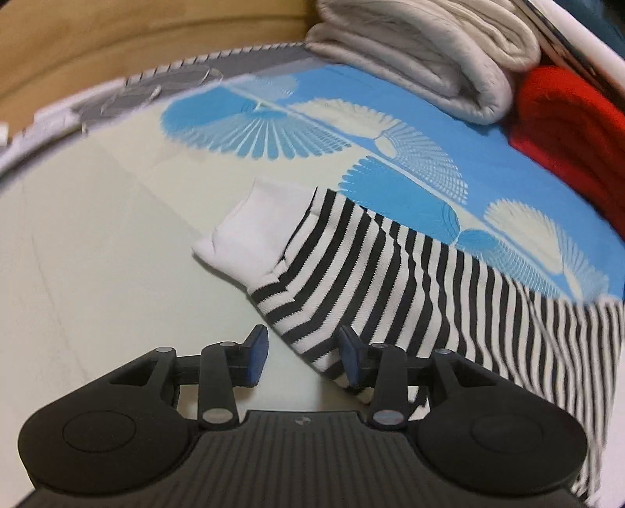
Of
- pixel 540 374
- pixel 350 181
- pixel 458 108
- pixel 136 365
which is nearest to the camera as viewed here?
pixel 136 365

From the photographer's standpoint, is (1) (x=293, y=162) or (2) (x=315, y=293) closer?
(2) (x=315, y=293)

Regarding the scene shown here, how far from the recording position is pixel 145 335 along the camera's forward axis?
0.431 feet

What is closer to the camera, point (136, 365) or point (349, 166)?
point (136, 365)

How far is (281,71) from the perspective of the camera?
39.5cm

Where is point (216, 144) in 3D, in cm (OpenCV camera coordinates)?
(-8.0, -10.5, 23.7)

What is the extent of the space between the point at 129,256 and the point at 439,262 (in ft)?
0.64

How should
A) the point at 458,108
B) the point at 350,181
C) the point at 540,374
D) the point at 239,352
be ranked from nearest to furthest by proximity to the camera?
the point at 239,352, the point at 540,374, the point at 350,181, the point at 458,108

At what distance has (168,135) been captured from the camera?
0.809 feet

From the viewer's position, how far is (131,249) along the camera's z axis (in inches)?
6.31

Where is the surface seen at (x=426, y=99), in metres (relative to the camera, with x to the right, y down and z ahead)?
(0.206, -0.280, 0.415)

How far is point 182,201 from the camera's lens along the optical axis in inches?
7.44

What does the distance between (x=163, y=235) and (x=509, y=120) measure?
0.66 metres

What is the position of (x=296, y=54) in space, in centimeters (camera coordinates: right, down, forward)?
(-2.2, -42.5, 48.9)

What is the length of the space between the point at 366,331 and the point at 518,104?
2.083 ft

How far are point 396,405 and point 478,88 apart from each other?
0.58m

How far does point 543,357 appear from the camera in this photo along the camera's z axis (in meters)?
0.13

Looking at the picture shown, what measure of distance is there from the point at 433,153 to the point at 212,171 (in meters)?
0.22

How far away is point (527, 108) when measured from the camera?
40.6 centimetres

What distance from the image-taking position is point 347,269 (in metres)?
0.16

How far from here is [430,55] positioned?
1.427ft

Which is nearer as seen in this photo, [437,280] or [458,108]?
[437,280]

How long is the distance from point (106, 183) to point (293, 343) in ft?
0.67
